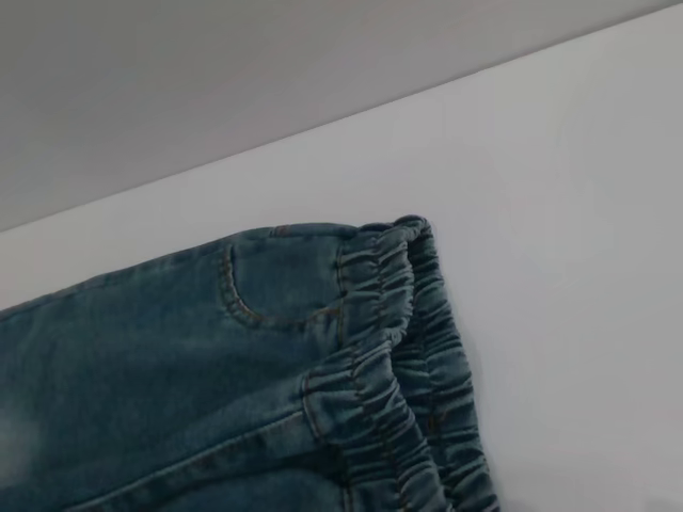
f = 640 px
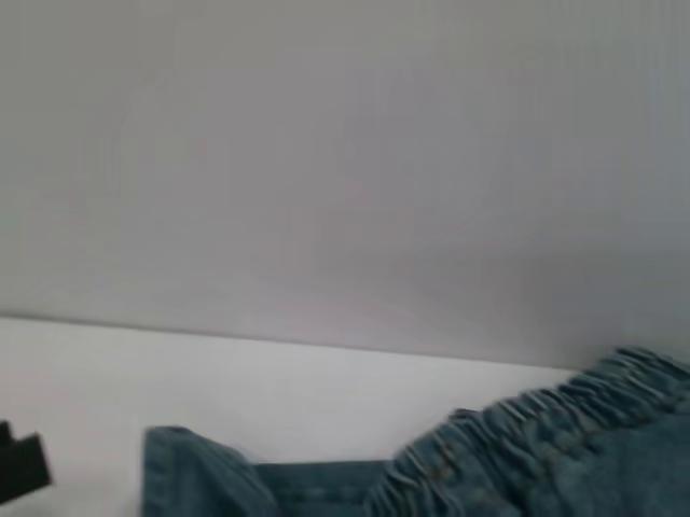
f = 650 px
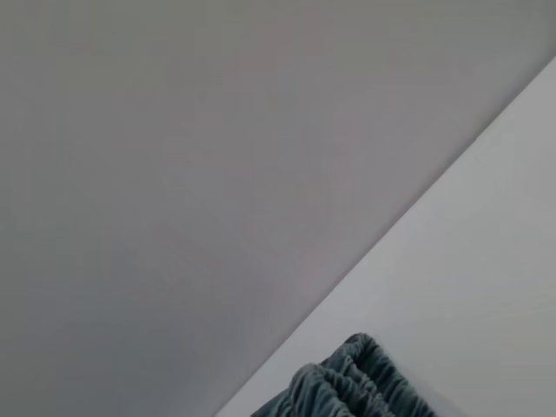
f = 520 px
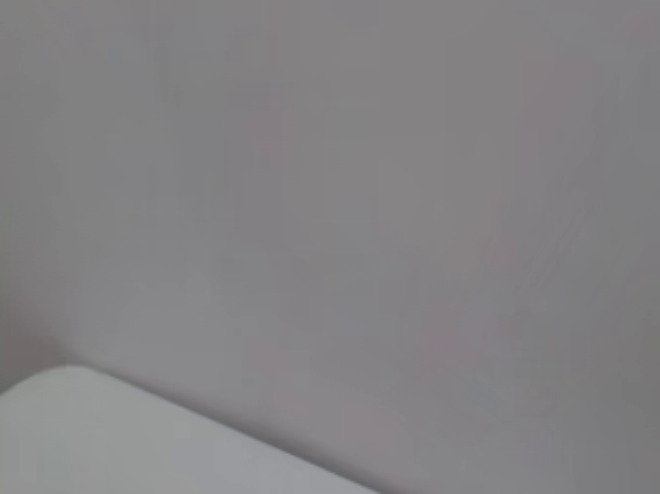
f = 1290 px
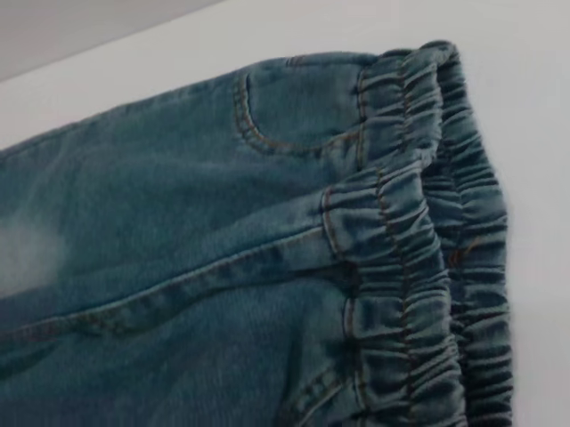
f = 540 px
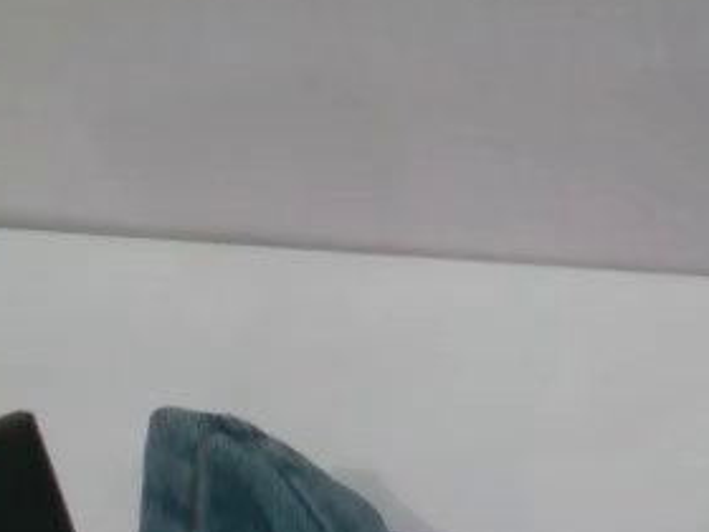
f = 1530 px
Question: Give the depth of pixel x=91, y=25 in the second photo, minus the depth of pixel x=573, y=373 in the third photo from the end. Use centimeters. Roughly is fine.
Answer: -12 cm

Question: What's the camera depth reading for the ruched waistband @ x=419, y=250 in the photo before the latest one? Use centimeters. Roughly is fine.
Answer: Approximately 23 cm

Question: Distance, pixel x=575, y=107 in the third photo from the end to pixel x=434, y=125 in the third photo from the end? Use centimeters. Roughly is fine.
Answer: Approximately 6 cm

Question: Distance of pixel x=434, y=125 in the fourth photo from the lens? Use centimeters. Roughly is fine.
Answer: Approximately 42 cm

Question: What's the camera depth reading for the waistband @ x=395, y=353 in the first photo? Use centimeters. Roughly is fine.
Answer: Approximately 31 cm

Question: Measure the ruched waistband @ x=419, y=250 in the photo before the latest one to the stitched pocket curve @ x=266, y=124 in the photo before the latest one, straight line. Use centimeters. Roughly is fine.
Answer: Approximately 14 cm

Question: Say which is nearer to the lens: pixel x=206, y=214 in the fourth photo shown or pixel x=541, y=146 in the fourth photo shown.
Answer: Pixel x=541, y=146 in the fourth photo shown

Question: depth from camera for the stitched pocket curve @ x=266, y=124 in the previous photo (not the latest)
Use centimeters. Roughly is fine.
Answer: Approximately 32 cm

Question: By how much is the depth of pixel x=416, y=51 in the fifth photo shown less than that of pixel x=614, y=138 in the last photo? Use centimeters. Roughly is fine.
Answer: 6 cm

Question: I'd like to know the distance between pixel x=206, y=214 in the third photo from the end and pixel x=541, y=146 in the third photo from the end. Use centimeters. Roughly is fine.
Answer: Approximately 19 cm

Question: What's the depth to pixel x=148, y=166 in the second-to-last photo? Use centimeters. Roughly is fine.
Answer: Approximately 35 cm

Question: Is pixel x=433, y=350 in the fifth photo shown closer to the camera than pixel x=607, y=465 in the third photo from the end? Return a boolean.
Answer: True

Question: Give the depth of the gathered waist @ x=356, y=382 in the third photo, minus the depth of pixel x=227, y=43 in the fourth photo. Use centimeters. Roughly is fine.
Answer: -23 cm

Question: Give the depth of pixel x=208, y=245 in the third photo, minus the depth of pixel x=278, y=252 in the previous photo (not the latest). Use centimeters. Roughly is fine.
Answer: 8 cm

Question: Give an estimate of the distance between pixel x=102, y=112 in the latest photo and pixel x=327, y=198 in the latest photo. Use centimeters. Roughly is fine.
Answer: Approximately 7 cm

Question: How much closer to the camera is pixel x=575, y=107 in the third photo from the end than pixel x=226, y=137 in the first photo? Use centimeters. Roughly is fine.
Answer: 10 cm

